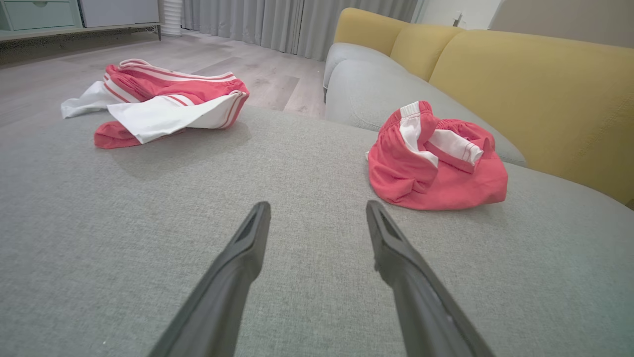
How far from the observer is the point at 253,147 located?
0.298m

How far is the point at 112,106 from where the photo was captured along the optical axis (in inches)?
9.57

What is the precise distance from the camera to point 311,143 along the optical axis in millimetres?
340

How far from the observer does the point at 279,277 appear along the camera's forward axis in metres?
0.175

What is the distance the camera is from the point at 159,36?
95.04 inches

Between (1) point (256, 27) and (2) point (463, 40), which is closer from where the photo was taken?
(2) point (463, 40)

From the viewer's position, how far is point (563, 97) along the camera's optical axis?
66.7 cm

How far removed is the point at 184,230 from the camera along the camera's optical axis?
0.617 ft

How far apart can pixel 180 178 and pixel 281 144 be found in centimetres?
13.3

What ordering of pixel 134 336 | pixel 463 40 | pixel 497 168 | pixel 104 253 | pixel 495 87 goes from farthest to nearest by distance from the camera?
1. pixel 463 40
2. pixel 495 87
3. pixel 497 168
4. pixel 104 253
5. pixel 134 336

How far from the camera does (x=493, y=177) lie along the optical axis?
26.7 cm

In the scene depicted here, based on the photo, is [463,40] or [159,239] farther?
[463,40]

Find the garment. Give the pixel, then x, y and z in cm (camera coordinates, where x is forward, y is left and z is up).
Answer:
(436, 169), at (25.1, -12.3, 2.1)

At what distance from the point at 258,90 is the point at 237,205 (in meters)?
1.707

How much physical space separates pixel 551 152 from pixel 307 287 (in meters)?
0.867

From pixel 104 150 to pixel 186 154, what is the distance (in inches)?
3.23

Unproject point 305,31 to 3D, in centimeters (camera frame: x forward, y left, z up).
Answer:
(327.0, 16.5, 216.8)

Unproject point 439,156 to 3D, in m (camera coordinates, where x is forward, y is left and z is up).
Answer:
(0.284, -0.143, 0.039)
